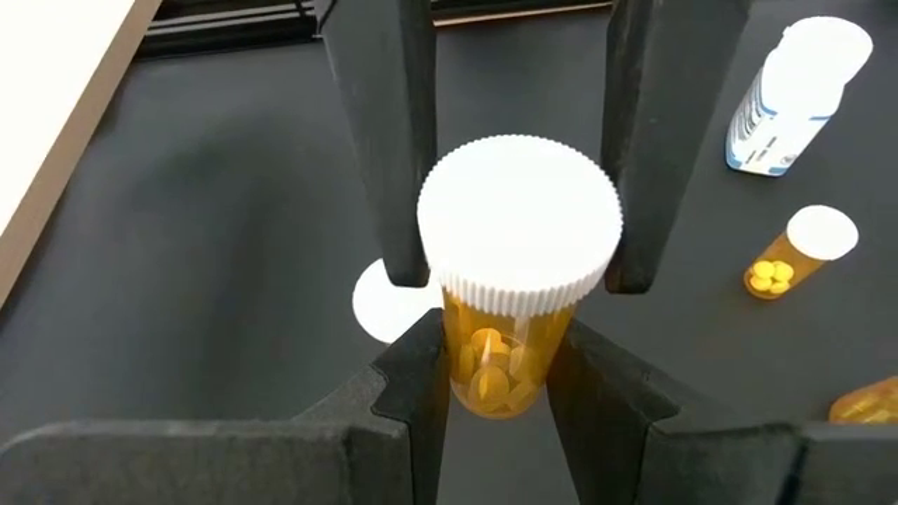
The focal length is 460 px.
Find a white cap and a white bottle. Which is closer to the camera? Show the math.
White cap: pixel (519, 204), depth ≈ 6.0 cm
White bottle: pixel (818, 56), depth ≈ 23.5 cm
Depths: 6.0 < 23.5
Closer: white cap
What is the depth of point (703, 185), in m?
0.301
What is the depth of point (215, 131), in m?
0.388
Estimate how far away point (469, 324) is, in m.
0.071
